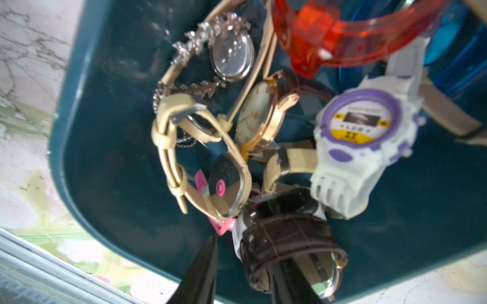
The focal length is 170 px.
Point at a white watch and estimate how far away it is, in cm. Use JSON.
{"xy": [369, 121], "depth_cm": 6.4}
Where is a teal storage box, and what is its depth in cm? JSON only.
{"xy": [420, 226], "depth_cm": 8.9}
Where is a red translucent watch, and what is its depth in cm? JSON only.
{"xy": [320, 40], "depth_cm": 5.3}
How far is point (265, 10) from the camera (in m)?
0.090
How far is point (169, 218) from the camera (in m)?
0.114
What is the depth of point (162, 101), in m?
0.068
